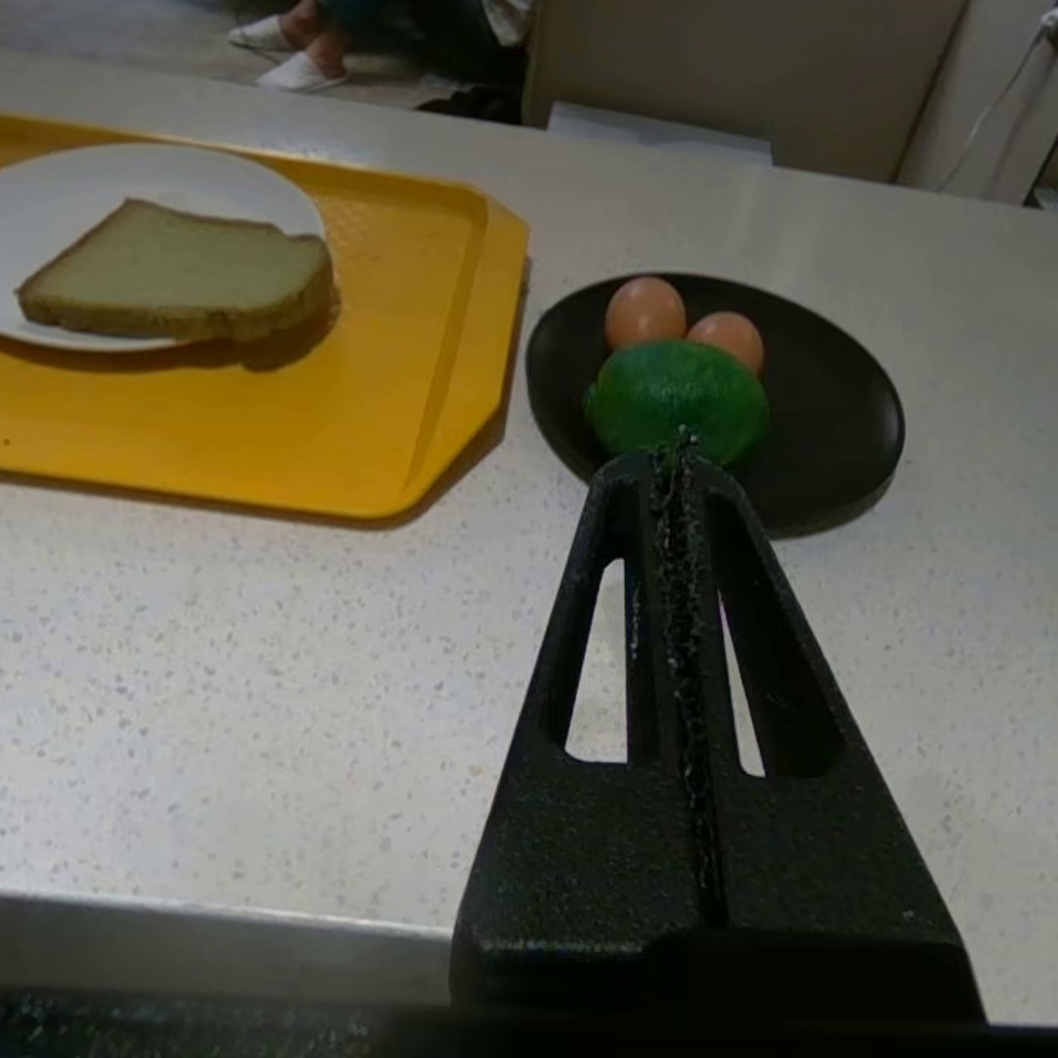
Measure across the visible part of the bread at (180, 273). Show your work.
Real size: about 14.3 cm
Edge pixels: (53, 259), (333, 290)
Size in the image = sqrt((333 - 53)^2 + (290 - 259)^2) = 282 px
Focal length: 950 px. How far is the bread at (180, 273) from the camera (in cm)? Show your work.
Depth = focal length * real size / size in the image = 950 * 14.3 / 282 = 48.2 cm
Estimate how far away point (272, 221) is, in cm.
55.1
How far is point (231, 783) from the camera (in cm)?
33.7
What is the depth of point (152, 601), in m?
0.384
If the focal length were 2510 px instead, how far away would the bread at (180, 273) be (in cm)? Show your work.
Depth = focal length * real size / size in the image = 2510 * 14.3 / 282 = 127.3 cm
